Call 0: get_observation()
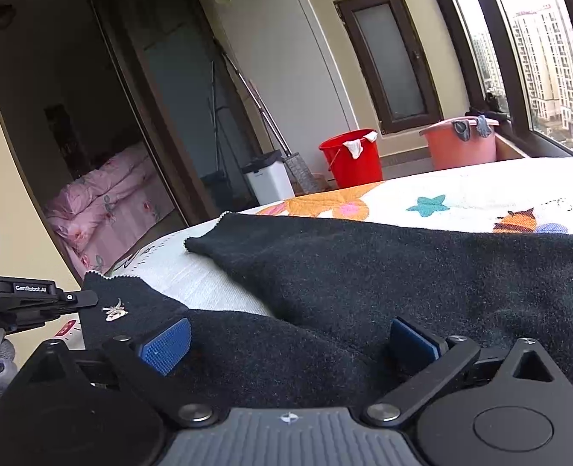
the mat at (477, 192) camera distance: 0.27 metres
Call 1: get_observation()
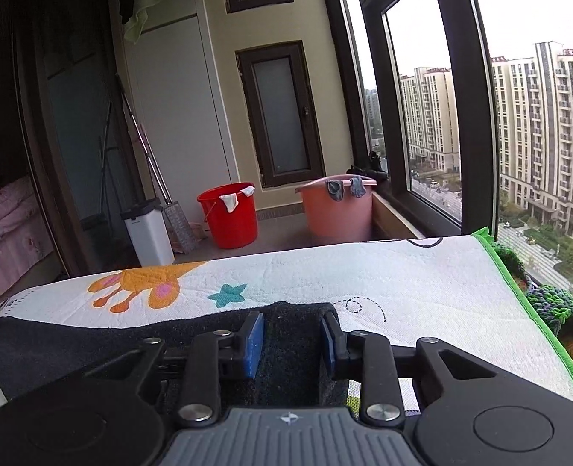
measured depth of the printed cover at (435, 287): 0.29 metres
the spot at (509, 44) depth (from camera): 0.52 metres
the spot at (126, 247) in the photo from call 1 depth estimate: 1.93 metres
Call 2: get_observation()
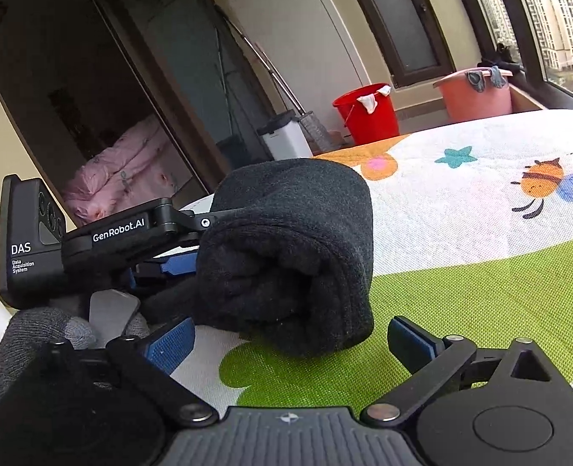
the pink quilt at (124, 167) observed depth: 1.60 metres
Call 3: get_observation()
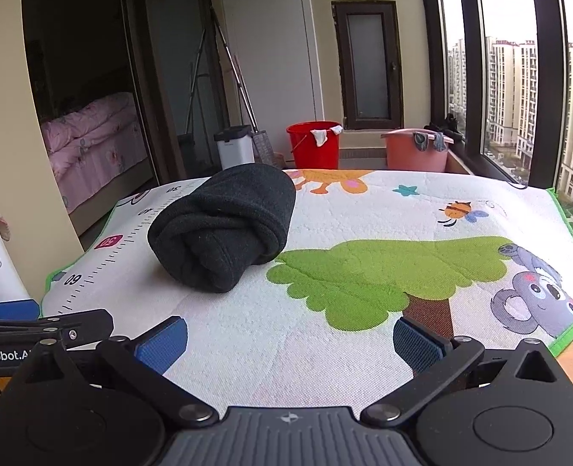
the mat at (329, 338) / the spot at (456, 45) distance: 2.11 metres
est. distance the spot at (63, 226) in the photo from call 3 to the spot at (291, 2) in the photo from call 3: 1.98 metres
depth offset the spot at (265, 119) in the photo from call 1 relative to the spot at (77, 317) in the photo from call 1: 1.69 metres
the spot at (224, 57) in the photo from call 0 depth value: 1.94 metres
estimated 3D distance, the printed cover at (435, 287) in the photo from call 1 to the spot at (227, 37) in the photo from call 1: 2.10 metres
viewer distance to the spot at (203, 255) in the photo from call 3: 0.30 metres
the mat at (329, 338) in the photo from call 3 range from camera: 0.25 metres
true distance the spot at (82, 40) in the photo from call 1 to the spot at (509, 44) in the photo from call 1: 2.34 metres
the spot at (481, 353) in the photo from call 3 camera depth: 0.08 metres
